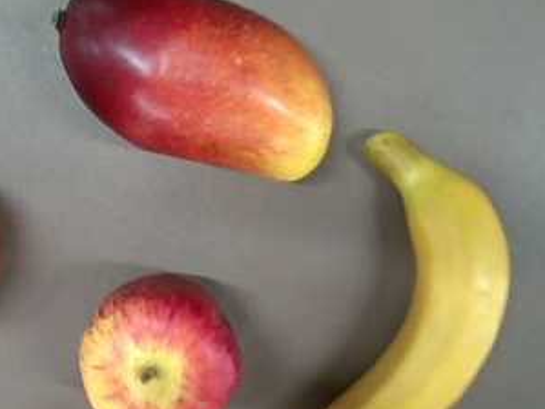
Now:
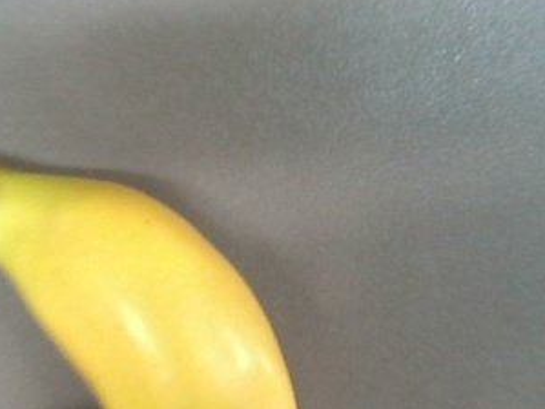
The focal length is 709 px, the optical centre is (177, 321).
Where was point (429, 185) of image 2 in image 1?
out of view
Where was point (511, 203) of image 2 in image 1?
out of view
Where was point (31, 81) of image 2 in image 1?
[445, 120]
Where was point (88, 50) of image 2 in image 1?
[476, 117]
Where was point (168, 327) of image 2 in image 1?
[473, 247]
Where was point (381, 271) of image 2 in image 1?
out of view
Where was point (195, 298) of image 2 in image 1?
[488, 240]
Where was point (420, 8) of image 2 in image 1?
out of view
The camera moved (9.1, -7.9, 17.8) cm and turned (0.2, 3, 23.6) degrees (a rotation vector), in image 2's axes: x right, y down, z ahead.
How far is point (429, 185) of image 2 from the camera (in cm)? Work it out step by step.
Same point in image 1: out of view, so can't triangulate
Depth ≈ 16.6 cm
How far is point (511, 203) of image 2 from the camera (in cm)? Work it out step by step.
Same point in image 1: out of view, so can't triangulate
Depth ≈ 16.9 cm
